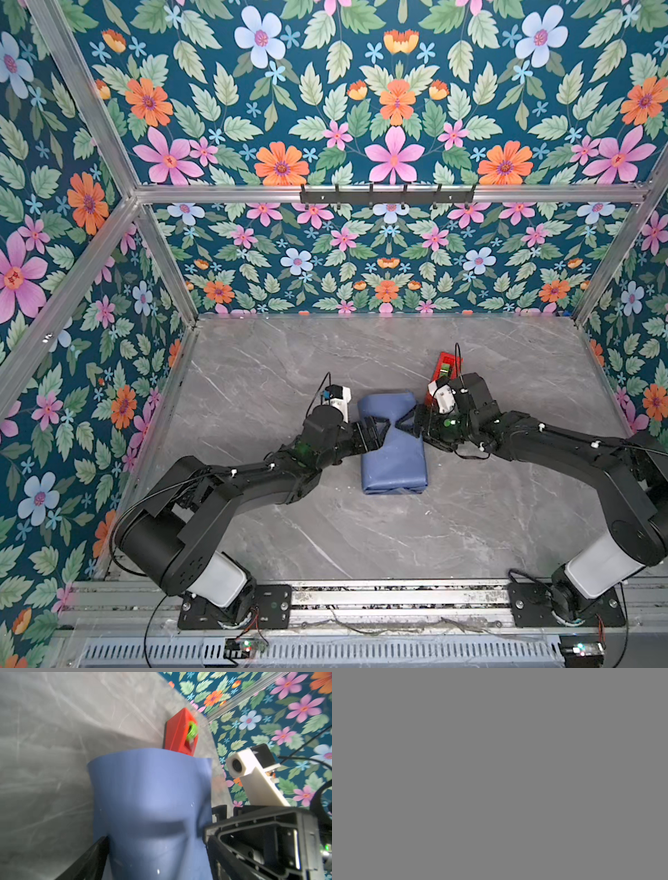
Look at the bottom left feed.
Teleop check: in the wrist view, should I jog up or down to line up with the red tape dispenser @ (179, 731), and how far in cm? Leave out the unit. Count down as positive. -5.5
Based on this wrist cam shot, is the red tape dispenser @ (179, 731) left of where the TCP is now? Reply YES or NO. NO
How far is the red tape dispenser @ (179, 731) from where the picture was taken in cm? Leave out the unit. 27.0
